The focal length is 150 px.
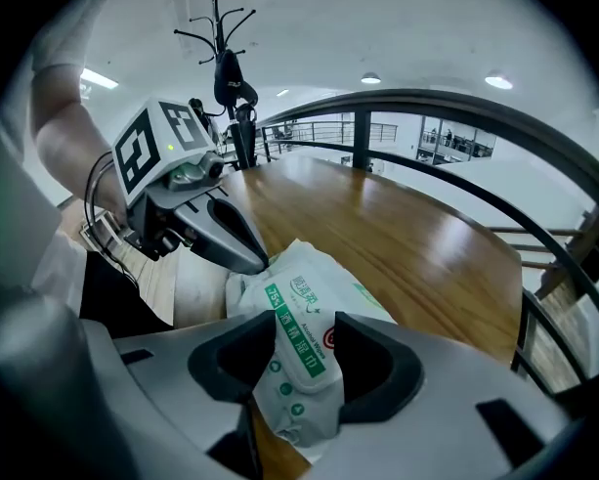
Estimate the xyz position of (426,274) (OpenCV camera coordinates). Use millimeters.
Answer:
(177, 48, 165)

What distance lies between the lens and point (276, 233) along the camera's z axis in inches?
10.73

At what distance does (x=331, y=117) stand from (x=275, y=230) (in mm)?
6207

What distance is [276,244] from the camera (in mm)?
248

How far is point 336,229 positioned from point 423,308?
0.179m

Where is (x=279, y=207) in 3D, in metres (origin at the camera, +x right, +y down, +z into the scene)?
(-0.046, -0.076, 0.343)

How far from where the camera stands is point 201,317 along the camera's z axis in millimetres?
168

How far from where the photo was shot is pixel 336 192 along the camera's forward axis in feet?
1.220

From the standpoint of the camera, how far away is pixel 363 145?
0.537 meters

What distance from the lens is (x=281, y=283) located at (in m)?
0.129

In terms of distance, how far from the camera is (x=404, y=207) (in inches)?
11.37

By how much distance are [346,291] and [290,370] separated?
0.251ft

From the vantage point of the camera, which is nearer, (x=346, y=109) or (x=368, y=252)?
(x=368, y=252)

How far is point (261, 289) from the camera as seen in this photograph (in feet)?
0.416

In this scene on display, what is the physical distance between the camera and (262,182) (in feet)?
1.667

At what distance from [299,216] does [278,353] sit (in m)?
0.250

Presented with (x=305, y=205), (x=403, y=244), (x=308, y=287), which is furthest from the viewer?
(x=305, y=205)

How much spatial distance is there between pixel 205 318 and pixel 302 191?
0.362 metres

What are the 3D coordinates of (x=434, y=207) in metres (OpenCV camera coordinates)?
(0.329, -0.079, 0.280)

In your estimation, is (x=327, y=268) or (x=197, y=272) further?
(x=197, y=272)

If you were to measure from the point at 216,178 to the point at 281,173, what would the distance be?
0.452 meters

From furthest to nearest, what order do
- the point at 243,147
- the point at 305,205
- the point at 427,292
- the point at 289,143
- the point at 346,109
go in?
the point at 289,143 → the point at 243,147 → the point at 346,109 → the point at 305,205 → the point at 427,292
